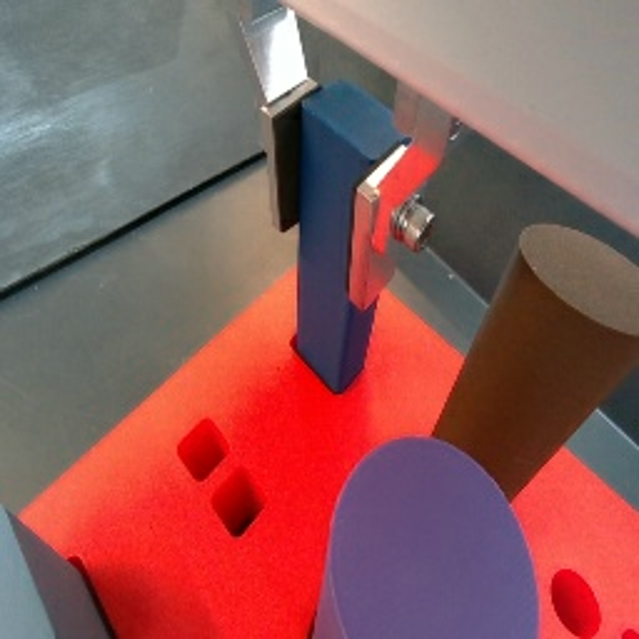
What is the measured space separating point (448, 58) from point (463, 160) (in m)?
0.238

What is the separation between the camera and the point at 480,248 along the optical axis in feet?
0.948

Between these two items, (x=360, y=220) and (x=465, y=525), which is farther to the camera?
(x=360, y=220)

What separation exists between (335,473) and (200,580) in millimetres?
63

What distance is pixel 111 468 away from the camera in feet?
0.560

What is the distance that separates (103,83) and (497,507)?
35.6 cm

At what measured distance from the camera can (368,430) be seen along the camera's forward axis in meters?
0.184

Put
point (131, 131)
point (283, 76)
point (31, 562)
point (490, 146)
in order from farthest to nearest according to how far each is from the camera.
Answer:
1. point (131, 131)
2. point (490, 146)
3. point (283, 76)
4. point (31, 562)

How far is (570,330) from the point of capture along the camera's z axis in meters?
0.090

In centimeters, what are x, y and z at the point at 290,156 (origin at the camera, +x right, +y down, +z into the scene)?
(-0.8, -4.5, 14.4)

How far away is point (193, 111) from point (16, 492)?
0.833 feet

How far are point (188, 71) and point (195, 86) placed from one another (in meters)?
0.011

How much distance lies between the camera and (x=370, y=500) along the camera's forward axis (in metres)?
0.064

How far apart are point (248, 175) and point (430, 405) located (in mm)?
243

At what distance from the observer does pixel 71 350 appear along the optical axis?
258 millimetres

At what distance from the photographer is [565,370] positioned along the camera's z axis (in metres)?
0.095

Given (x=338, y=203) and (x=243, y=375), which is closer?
(x=338, y=203)

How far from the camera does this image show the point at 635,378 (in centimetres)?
23.6

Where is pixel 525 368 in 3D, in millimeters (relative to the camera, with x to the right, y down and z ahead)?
(56, 10, 102)

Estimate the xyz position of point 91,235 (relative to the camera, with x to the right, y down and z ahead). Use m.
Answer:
(-0.173, -0.049, 0.301)

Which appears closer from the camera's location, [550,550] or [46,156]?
[550,550]

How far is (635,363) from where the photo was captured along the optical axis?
0.300 feet

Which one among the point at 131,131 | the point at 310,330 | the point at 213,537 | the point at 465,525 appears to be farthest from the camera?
the point at 131,131
